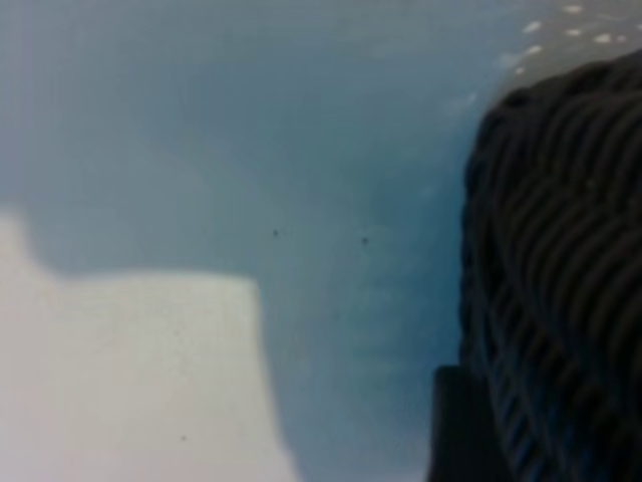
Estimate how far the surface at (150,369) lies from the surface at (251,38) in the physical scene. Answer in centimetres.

9.0 cm

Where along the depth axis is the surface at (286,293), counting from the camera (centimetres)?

14.5 cm

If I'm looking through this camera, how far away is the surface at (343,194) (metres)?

0.136 m

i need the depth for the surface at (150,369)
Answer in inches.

5.5 in

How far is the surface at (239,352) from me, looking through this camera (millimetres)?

149 mm

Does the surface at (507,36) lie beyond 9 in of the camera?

No

